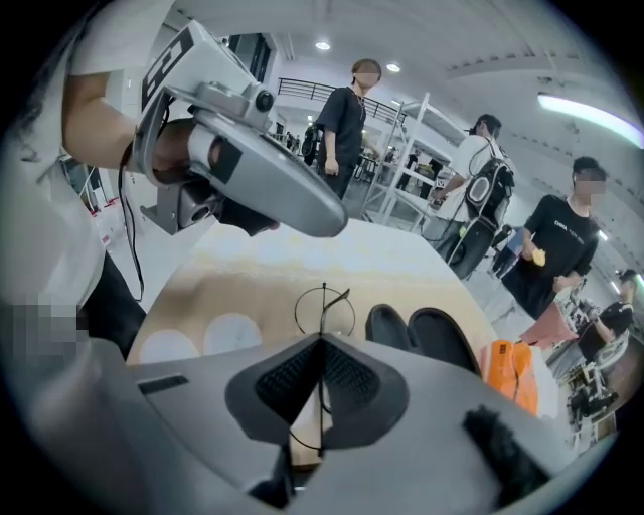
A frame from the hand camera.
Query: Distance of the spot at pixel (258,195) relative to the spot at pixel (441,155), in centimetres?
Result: Roughly 258.2 cm.
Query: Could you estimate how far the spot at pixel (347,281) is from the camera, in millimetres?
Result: Roughly 243 mm.
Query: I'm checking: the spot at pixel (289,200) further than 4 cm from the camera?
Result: Yes.
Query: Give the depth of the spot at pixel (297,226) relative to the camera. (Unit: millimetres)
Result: Roughly 86 mm.
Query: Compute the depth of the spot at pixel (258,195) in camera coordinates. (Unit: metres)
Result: Roughly 0.077 m.
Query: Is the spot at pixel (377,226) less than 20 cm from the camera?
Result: No.
